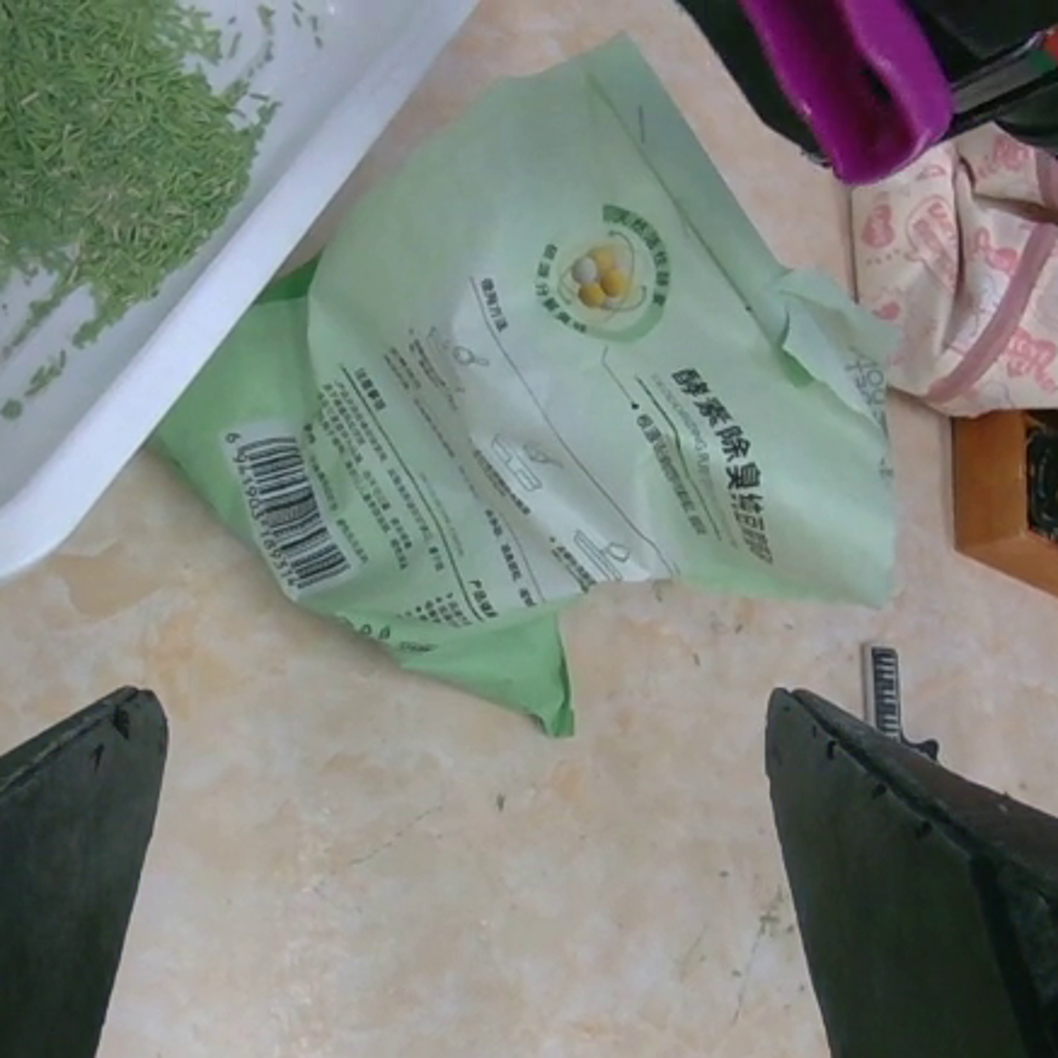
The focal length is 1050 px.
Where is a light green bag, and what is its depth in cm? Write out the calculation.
Pixel: (541, 403)
Opposite edges: (362, 632), (775, 262)
Span in pixels = √((775 − 362)² + (632 − 262)²) = 554 px
True span ≈ 20.2 cm
Distance from the camera = focal length × true span ÷ span in pixels = 1050 × 20.2 ÷ 554 = 38.3 cm
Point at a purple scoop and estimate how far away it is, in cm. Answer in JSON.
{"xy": [848, 52], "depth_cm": 20.8}
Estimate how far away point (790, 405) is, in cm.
36.2
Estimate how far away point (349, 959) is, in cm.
42.5
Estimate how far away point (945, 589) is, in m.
0.690
